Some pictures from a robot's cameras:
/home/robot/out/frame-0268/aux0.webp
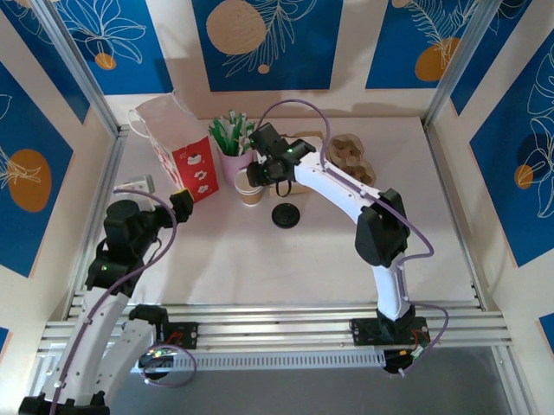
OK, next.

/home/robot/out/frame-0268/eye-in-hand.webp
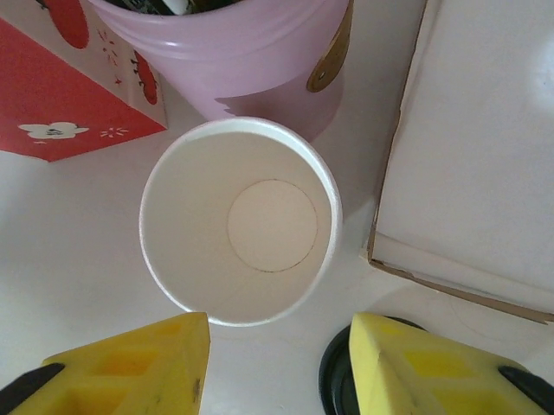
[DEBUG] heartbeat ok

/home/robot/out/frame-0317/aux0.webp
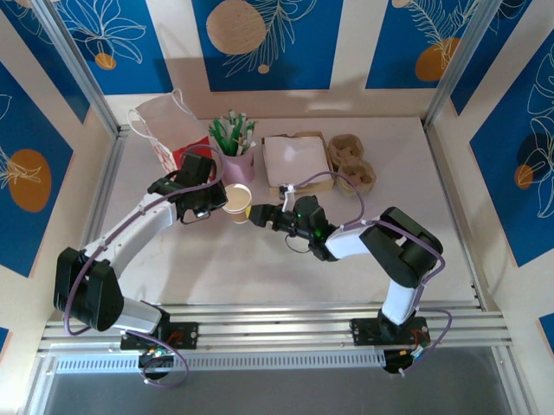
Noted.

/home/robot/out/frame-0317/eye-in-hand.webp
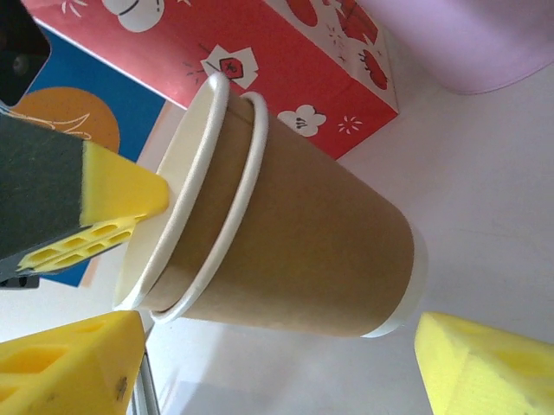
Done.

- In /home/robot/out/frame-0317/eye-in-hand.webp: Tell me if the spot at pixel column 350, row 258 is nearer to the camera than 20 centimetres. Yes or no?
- yes
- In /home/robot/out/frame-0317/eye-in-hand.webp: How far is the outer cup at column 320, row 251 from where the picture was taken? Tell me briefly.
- That's 10 centimetres.
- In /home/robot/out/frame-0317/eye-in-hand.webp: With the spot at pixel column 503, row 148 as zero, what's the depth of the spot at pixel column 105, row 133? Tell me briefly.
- 38 centimetres behind.
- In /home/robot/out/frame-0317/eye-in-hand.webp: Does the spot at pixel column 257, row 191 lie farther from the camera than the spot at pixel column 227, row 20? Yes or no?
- no
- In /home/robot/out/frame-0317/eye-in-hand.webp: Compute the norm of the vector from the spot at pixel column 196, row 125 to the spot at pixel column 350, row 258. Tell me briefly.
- Estimated: 8 centimetres.
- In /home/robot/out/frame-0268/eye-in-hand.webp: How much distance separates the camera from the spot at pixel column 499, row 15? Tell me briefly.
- Around 19 centimetres.
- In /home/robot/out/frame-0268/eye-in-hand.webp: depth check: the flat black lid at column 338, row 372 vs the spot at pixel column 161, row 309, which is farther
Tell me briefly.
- My answer is the spot at pixel column 161, row 309.
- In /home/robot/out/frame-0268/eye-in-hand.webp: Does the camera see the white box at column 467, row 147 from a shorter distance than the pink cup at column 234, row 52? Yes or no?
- no
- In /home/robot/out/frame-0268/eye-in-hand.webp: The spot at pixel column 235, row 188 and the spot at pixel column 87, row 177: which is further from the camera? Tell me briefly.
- The spot at pixel column 87, row 177 is the more distant one.
